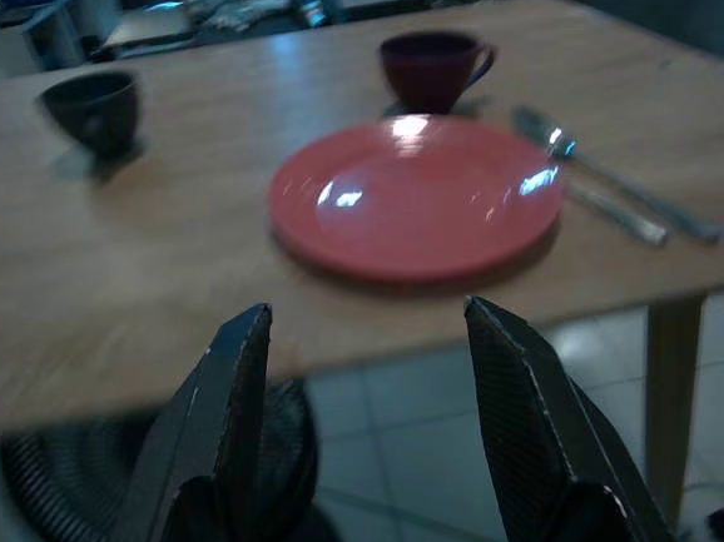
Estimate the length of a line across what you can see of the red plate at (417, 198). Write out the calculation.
Physical span ~ 19.8 cm
Opposite edges: (269, 198), (561, 198)
Apparent span = 561 - 269 = 292 px
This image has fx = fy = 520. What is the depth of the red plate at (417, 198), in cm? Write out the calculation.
Distance from the camera = focal length * physical span / apparent span = 520 * 19.8 / 292 = 35.3 cm
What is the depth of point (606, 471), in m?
0.065
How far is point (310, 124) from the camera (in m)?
0.510
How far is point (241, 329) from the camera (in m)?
0.094
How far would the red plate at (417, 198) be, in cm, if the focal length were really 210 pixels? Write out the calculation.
Distance from the camera = focal length * physical span / apparent span = 210 * 19.8 / 292 = 14.2 cm
